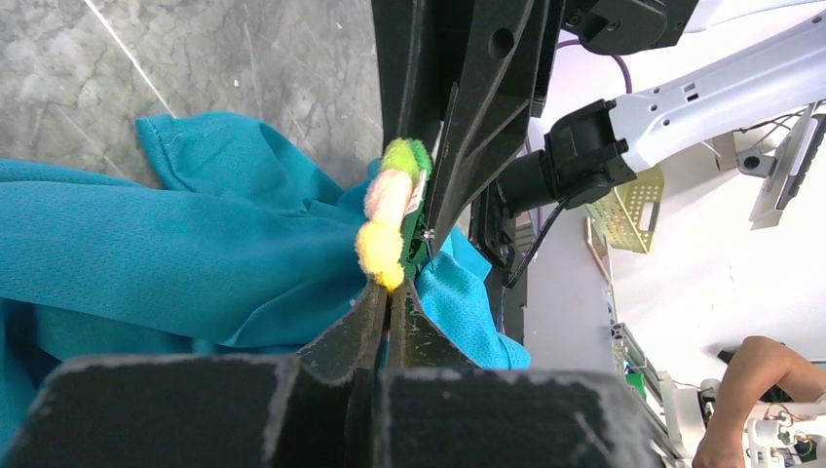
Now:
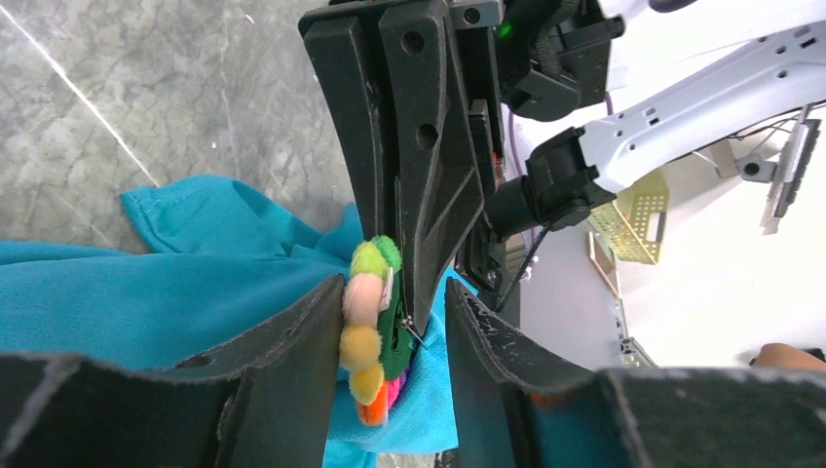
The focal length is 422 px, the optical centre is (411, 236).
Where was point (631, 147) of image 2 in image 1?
[665, 123]
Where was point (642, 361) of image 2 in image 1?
[630, 346]
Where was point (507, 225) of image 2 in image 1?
[521, 200]
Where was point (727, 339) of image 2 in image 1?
[704, 331]
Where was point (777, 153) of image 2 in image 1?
[773, 149]
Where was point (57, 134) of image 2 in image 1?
[65, 46]
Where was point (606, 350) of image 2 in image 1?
[597, 334]
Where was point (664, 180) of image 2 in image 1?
[661, 171]
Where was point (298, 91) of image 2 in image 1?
[321, 36]
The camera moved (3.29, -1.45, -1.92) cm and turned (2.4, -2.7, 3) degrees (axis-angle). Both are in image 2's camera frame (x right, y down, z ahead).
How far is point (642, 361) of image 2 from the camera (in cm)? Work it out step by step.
In image 1: (630, 346)
Lens distortion: small
Without the rotation = (630, 346) rotated by (-2.4, 2.7, -3) degrees = (665, 356)
Disparity in x = 665 - 642 = 23 px
Pixels from centre = 665 - 411 = 254 px
Depth = (focal length * move right - pixels from centre * move ahead) / disparity = (422 * 3.29 - 254 * (-1.92)) / 23 = (1388.38 - (-487.68)) / 23 = 1876.06 / 23 = 81.6 cm
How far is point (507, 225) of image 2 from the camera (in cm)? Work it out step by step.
In image 1: (521, 200)
Lens distortion: small
Without the rotation = (521, 200) rotated by (-2.4, 2.7, -3) degrees = (541, 211)
Disparity in x = 541 - 507 = 34 px
Pixels from centre = 541 - 411 = 130 px
Depth = (focal length * move right - pixels from centre * move ahead) / disparity = (422 * 3.29 - 130 * (-1.92)) / 34 = (1388.38 - (-249.6)) / 34 = 1637.98 / 34 = 48.2 cm
